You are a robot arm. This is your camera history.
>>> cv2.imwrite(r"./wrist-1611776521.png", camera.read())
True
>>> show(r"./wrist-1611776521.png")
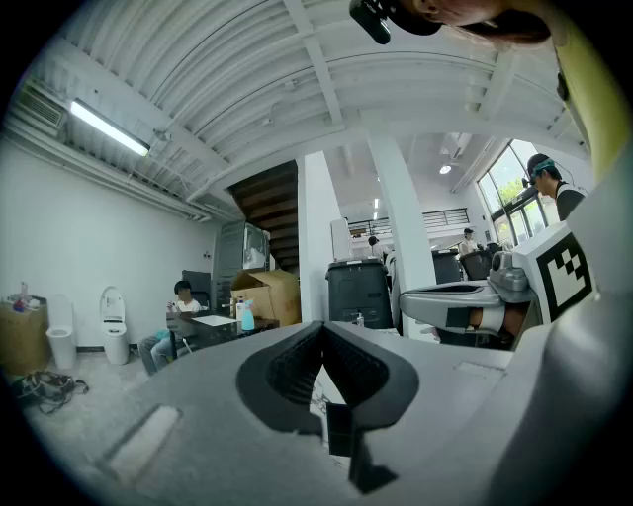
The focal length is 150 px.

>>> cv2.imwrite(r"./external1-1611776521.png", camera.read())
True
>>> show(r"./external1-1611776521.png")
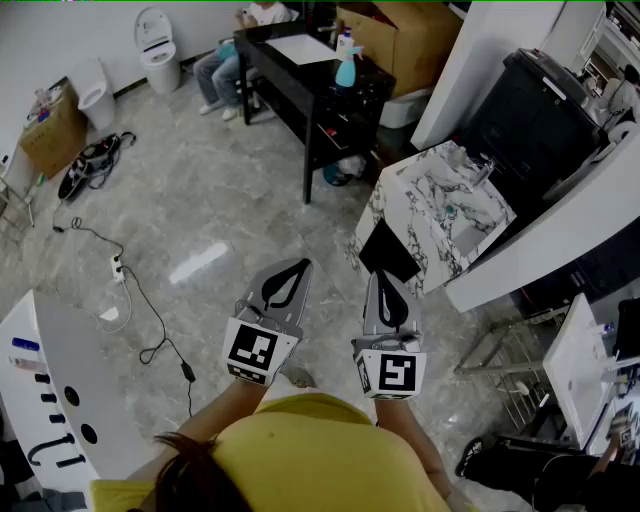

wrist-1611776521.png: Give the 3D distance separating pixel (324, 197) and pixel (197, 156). 1.91 m
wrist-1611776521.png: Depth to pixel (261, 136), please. 1.52 m
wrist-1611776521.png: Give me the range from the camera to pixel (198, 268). 2.66 m
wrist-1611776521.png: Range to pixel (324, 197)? 2.35 m
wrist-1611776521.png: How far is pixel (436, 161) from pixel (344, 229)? 5.68 m
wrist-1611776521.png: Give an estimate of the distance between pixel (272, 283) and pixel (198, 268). 2.61 m
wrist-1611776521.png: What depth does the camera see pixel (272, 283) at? 1.21 m
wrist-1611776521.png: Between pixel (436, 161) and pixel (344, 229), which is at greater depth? pixel (436, 161)
